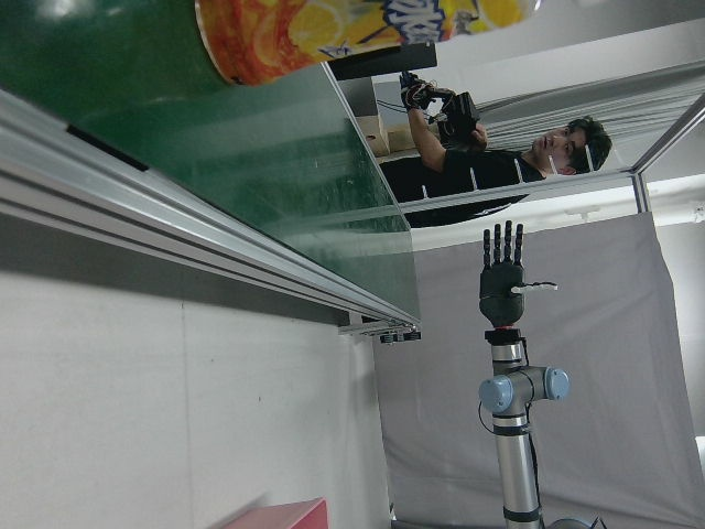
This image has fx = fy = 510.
From where the picture was taken, the point at [97, 133] is about 193 mm away.
Along the camera's viewing axis, the point at [60, 424] is 406 mm out.
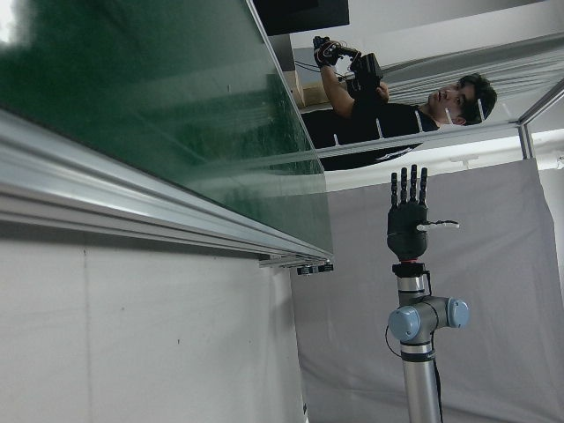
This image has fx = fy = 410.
From where the picture was taken, the point at [168, 38] is about 236 mm away.
Along the camera's viewing axis, the point at [48, 82] is 138 mm out.
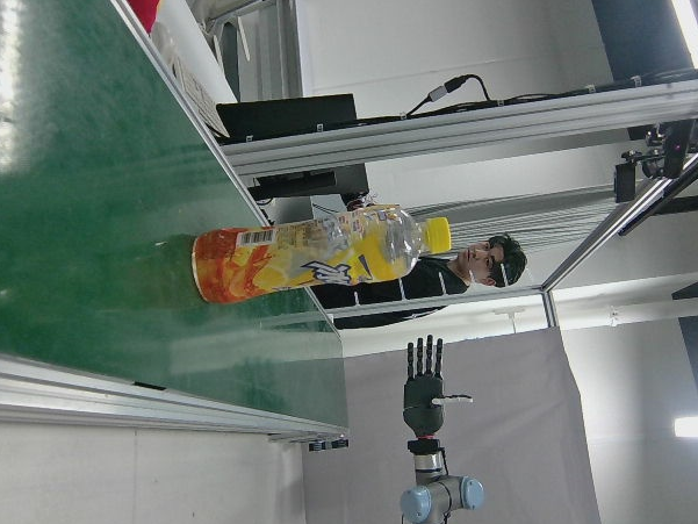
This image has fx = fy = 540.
From where the picture was taken, the point at [203, 205] is about 517 mm away.
Along the camera's viewing axis, the point at [231, 264] is 450 mm out.
